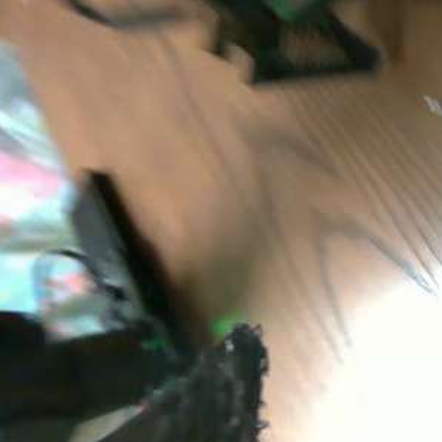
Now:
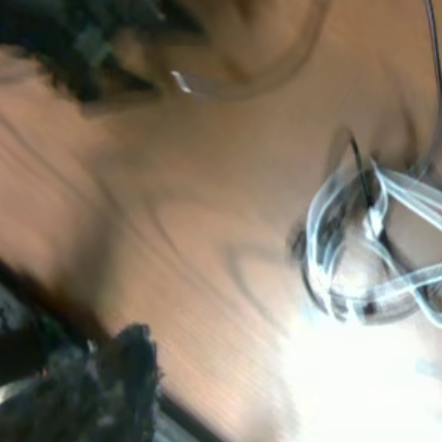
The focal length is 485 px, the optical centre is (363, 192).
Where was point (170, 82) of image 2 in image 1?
[391, 49]
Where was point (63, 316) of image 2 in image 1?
[182, 323]
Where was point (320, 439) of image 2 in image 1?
out of view
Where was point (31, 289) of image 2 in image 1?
[157, 271]
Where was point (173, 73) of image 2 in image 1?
[400, 35]
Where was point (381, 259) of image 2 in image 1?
out of view
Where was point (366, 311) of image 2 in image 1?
out of view
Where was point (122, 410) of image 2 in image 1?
on the gripper
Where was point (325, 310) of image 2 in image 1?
out of view
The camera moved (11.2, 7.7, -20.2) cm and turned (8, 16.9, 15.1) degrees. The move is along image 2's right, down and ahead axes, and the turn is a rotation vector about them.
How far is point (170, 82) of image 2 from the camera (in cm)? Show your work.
Match in image 1: (391, 49)
Lens distortion: small
Corrected for the turn = (391, 49) rotated by (-8, -16.9, -15.1) degrees = (218, 133)
Parallax in y = 133 - 82 = 51 px
Pixels from centre = 133 - 192 = -59 px
Depth = (focal length × move down - pixels from centre × move ahead) / parallax = (485 × 7.7 - (-59) × (-20.2)) / 51 = (3734.5 - 1191.8) / 51 = 2542.7 / 51 = 49.9 cm
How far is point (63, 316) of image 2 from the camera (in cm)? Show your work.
Match in image 1: (182, 323)
Lens distortion: small
Corrected for the turn = (182, 323) rotated by (-8, -16.9, -15.1) degrees = (40, 504)
Parallax in y = 504 - 316 = 188 px
Pixels from centre = 504 - 192 = 312 px
Depth = (focal length × move down - pixels from centre × move ahead) / parallax = (485 × 7.7 - 312 × (-20.2)) / 188 = (3734.5 - (-6302.4)) / 188 = 10036.9 / 188 = 53.4 cm
